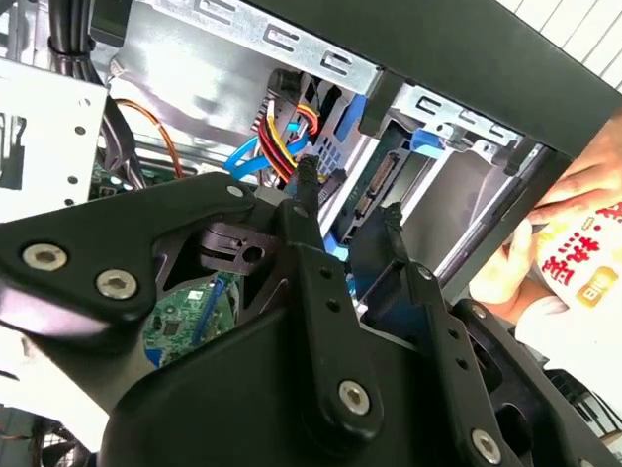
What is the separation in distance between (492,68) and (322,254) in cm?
11.8

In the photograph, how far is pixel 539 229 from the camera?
1.537 feet

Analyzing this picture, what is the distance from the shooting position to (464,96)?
16.1 centimetres

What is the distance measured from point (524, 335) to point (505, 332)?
0.73 metres

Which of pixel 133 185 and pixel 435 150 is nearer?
pixel 435 150

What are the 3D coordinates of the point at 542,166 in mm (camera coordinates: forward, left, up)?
(204, -122, 35)

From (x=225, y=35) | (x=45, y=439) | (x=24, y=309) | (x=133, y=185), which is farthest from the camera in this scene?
(x=45, y=439)

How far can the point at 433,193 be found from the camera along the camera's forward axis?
11.16 inches

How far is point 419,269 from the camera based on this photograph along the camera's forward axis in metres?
0.13

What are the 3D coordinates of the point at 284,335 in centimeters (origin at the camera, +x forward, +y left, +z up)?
(7.7, 0.5, -2.0)

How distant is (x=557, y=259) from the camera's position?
0.65 metres

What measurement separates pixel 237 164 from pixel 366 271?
170 millimetres

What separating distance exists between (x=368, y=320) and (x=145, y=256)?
0.07 m

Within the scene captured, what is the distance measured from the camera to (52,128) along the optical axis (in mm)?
128

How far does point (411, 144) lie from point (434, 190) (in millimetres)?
107

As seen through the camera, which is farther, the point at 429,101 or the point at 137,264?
the point at 429,101

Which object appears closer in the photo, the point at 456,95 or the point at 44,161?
the point at 44,161

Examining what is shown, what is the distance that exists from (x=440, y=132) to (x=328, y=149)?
0.07m

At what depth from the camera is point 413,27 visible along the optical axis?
136 millimetres

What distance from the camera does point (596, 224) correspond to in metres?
0.60

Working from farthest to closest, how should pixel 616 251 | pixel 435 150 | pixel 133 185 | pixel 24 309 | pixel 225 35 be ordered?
pixel 616 251
pixel 133 185
pixel 435 150
pixel 225 35
pixel 24 309

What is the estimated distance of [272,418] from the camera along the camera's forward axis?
0.203ft

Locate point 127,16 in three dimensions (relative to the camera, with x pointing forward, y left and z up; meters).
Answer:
(0.109, 0.052, 0.061)
